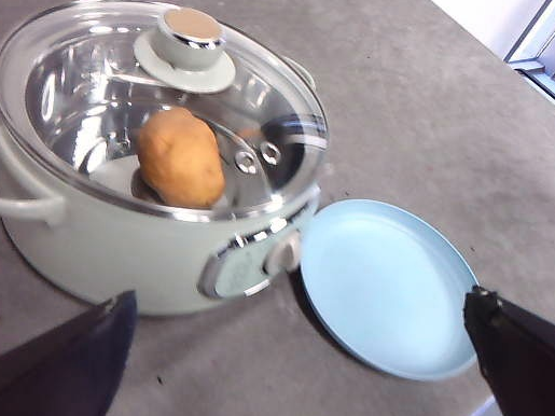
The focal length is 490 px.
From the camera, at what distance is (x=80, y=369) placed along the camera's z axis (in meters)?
0.104

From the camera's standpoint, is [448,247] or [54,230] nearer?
[54,230]

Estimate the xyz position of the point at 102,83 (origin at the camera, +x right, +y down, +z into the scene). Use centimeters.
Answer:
(-14.7, -10.5, 42.2)

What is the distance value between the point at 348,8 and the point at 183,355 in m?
0.764

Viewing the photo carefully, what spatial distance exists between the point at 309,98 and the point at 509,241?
13.35 inches

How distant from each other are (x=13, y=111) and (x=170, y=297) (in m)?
0.156

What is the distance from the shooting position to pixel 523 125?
0.828 metres

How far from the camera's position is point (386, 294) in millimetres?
473

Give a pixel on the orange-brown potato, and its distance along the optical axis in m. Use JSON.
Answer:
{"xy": [179, 156], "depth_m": 0.374}

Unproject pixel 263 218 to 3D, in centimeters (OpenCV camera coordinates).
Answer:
(-0.9, 0.7, 32.7)

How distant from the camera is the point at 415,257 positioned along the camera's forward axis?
0.518 m

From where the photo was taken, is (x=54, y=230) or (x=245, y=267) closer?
(x=54, y=230)

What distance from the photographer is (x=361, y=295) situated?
46.2 centimetres

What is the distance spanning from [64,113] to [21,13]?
294mm

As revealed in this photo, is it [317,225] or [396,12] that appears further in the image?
[396,12]

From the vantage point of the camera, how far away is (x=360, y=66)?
78.3 cm

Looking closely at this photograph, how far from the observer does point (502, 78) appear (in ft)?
3.076

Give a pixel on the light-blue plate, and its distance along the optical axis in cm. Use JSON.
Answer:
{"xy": [387, 286], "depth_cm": 48.1}

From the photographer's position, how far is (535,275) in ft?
1.885
